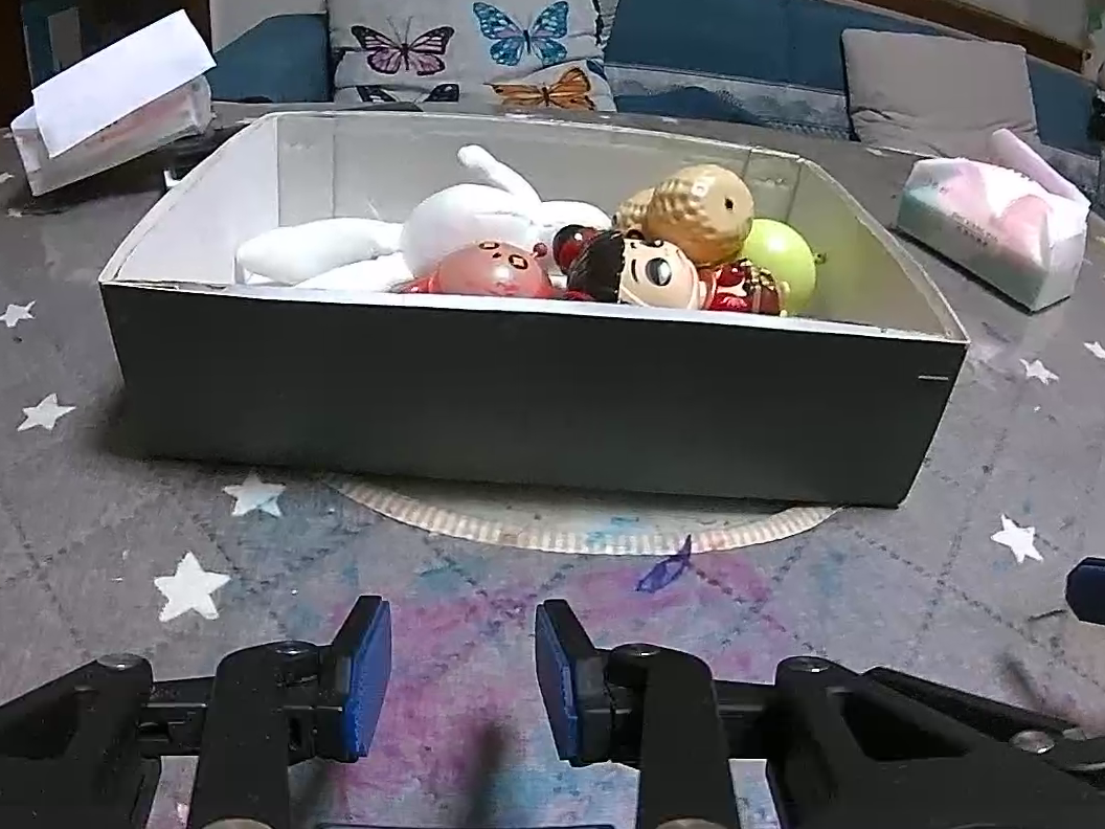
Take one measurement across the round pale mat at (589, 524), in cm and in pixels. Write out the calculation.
Physical size ≈ 14.2 cm
Edges: (374, 512), (794, 536)
Size in pixels = sqrt((794 - 374)^2 + (536 - 512)^2) = 421 px
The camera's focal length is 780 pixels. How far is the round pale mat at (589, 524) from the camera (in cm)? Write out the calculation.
Distance from the camera = focal length * physical size / size in pixels = 780 * 14.2 / 421 = 26.3 cm
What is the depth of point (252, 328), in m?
0.223
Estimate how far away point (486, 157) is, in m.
0.345
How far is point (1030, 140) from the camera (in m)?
1.606
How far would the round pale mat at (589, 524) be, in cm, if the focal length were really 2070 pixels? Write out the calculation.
Distance from the camera = focal length * physical size / size in pixels = 2070 * 14.2 / 421 = 69.8 cm
